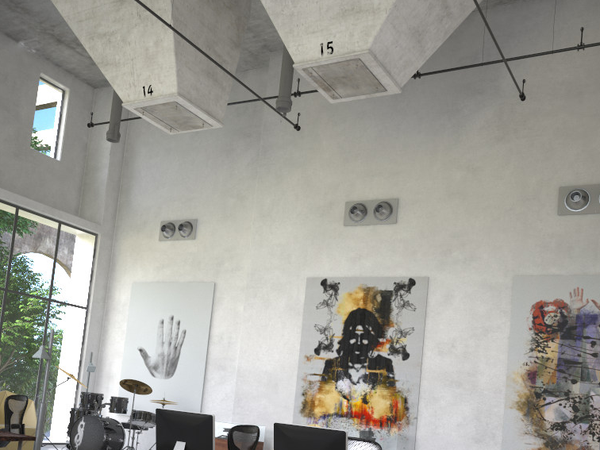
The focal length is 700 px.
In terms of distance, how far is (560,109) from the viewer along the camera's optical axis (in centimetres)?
1180

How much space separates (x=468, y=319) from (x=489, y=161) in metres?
2.67

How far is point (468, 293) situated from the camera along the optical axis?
11.6 m

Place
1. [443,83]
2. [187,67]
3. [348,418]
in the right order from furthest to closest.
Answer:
[443,83], [348,418], [187,67]

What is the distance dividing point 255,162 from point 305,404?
17.6 ft

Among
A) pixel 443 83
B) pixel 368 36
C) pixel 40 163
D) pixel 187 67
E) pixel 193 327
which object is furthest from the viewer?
pixel 40 163

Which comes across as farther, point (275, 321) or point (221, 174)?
point (221, 174)

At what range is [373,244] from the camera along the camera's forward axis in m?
12.7

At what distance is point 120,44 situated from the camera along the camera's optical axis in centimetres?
1114

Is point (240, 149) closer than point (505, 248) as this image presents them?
No

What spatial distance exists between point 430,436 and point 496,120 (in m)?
5.39

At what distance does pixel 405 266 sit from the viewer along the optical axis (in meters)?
12.3

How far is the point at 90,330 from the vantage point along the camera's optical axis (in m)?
15.6

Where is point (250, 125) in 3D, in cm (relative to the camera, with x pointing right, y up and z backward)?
(-107, 209, -1539)

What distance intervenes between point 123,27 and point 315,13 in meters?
3.25

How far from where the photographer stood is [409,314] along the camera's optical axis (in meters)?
12.0

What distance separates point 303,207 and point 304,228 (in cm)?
43

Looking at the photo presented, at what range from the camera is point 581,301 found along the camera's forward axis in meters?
10.8

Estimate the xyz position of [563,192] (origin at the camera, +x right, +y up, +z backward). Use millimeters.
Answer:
(4121, 476, -11369)

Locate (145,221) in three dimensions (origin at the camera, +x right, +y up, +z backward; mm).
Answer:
(-3571, 91, -16172)

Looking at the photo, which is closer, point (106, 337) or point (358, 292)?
point (358, 292)

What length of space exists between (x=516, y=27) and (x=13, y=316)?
2693 cm

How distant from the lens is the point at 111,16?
11.2m
